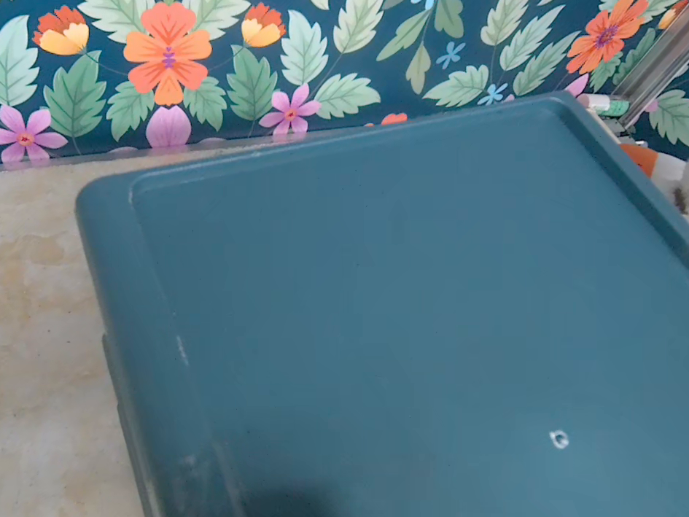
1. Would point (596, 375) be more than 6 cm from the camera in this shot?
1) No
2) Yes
2
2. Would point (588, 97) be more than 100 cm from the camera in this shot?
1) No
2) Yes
1
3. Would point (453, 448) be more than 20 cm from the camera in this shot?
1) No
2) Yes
1
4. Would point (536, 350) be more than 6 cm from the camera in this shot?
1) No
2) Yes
2
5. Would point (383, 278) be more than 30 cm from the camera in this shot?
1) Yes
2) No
2
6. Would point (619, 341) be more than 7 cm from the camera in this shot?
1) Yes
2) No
1
